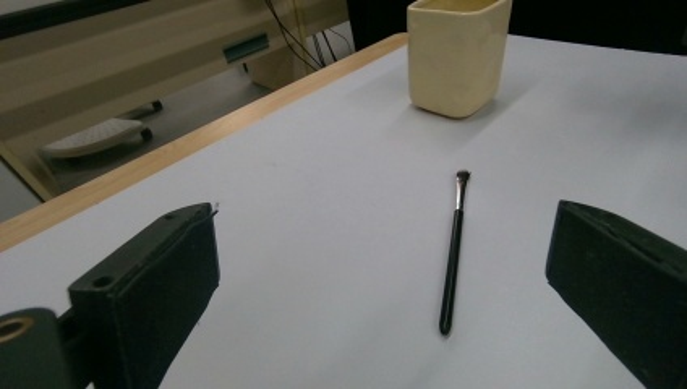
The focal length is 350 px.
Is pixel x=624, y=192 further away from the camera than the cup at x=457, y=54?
no
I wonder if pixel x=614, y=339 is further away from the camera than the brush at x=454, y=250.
no
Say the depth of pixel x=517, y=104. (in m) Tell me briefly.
The depth of pixel x=517, y=104 is 0.391m.
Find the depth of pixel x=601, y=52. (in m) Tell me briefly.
The range from the camera to pixel x=601, y=52 is 0.459m.
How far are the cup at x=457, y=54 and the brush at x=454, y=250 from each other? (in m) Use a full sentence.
The straight-line distance between the cup at x=457, y=54 and the brush at x=454, y=250 is 0.196m.
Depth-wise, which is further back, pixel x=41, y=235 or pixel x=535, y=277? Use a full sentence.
In terms of distance to the camera, between pixel x=41, y=235 and pixel x=535, y=277 the larger belongs to pixel x=41, y=235.
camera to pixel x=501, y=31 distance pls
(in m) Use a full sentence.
Judging by eye, pixel x=501, y=31 is 0.341m from the camera.
